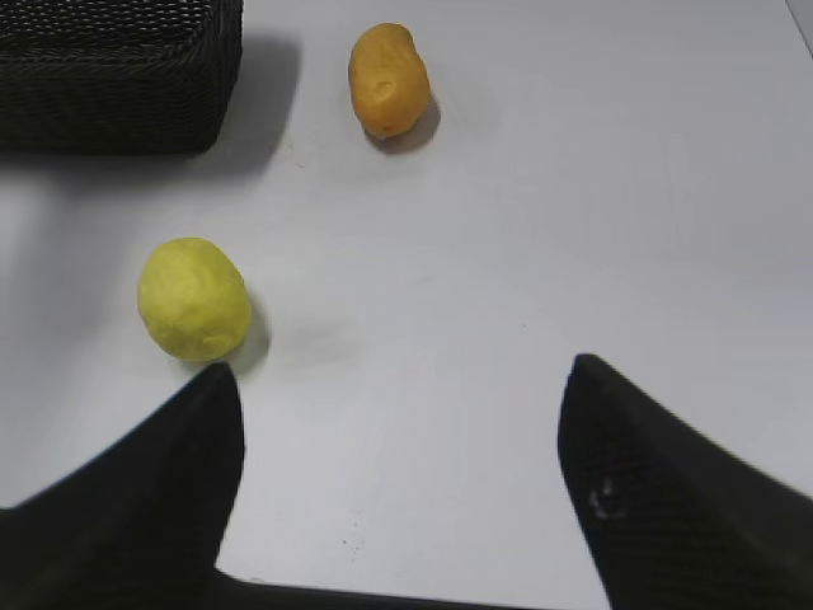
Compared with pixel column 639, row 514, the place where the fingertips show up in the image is higher.
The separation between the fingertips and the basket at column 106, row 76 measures 422 mm.
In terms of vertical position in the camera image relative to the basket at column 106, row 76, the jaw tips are further down.
